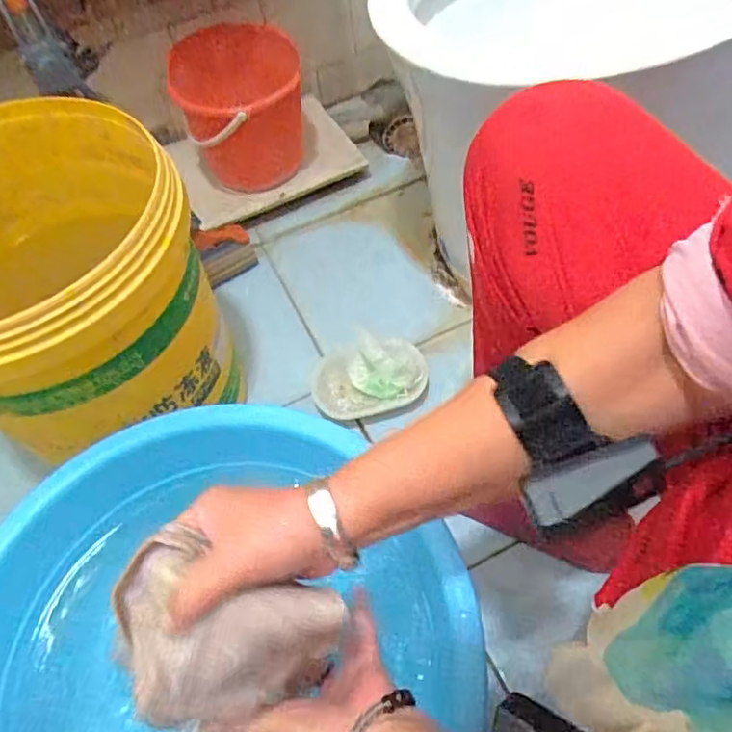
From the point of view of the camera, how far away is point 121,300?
1.659 feet

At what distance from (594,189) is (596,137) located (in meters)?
0.033

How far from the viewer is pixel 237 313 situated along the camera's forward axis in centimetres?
91.9

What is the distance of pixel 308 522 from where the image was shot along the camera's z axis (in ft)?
1.085

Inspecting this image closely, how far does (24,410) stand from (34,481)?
272mm

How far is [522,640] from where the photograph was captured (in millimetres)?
643

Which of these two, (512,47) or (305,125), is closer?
(512,47)

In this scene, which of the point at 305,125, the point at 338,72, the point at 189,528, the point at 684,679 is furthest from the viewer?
the point at 338,72

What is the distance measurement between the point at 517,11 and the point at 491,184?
0.450m

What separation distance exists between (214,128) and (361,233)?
28.2 centimetres

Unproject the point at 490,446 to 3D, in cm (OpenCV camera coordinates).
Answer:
(6.6, 4.3, 32.4)

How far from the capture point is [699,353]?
0.293m

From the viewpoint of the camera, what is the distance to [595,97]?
39.4 cm

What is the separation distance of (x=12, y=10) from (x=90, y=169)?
0.580ft

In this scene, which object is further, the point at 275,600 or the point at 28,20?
the point at 28,20

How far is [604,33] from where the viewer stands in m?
0.761

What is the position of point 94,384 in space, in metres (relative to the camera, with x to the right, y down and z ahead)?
(-0.247, 0.017, 0.557)

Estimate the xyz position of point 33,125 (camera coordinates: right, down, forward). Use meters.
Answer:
(-0.343, -0.248, 0.629)

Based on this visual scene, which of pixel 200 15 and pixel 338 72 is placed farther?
pixel 338 72

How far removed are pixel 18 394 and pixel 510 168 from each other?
0.443 metres

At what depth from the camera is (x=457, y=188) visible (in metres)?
0.763

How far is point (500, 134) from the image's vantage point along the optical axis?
0.414m

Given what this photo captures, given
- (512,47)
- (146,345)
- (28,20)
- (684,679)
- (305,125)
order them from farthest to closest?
(305,125) → (512,47) → (28,20) → (146,345) → (684,679)
